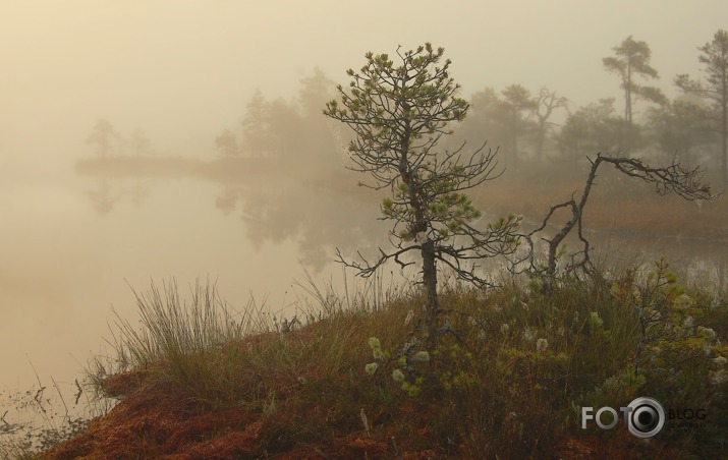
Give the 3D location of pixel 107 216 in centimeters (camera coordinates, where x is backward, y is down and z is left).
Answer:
(-2117, -58, 1075)

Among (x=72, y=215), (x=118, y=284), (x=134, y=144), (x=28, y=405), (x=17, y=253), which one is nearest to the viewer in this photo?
(x=28, y=405)

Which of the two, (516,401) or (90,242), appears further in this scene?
(90,242)

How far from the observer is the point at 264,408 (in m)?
3.30

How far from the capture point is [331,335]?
4492 mm

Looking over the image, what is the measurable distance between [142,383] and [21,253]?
39.5ft

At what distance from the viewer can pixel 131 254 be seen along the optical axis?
13.4 m

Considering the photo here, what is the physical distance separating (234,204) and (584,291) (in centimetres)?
2274

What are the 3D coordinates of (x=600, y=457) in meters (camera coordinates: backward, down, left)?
(-2.71, 1.22, -1.27)

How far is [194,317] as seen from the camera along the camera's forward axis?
14.6 ft

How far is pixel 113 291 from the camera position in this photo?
979cm

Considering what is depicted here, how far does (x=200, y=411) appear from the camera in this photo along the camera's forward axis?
353cm

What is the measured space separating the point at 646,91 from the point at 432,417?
26.3 metres

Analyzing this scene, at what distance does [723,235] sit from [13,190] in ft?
131

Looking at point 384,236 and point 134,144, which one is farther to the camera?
point 134,144

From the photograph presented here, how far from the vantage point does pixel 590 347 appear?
3.79 m

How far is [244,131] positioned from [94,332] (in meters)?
44.6

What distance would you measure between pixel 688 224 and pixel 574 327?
13.3 m

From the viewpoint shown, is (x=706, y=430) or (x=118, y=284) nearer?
(x=706, y=430)

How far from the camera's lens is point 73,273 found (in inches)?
450

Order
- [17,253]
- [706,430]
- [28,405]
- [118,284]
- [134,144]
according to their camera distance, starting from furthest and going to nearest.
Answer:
[134,144] → [17,253] → [118,284] → [28,405] → [706,430]

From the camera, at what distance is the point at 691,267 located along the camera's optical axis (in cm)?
1038

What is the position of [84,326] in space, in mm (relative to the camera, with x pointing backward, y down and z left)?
(-7617, 1450, 4221)
